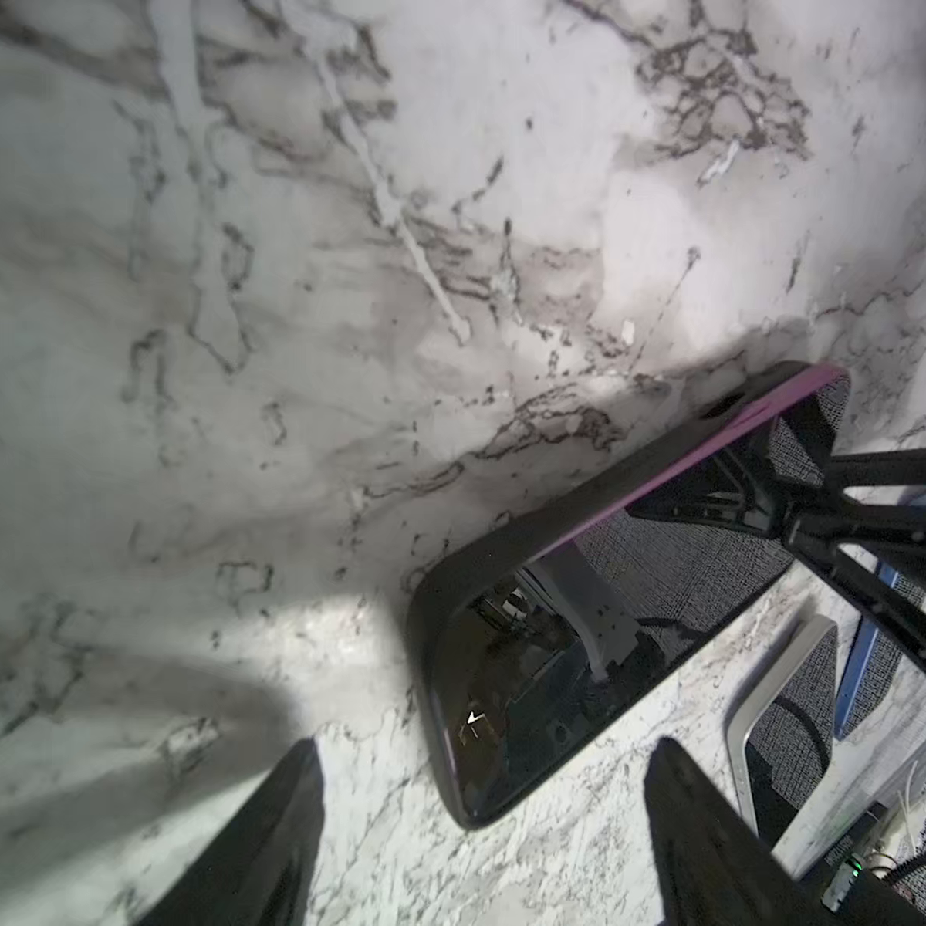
Wrist image vertical direction from the gripper axis for the black phone case @ (x=424, y=626):
up
lateral gap from the jaws to the black phone case @ (x=424, y=626) (cm; use signs: + is left):
+1.0
remaining stroke from the fingertips to the black phone case @ (x=424, y=626) (cm):
1.8
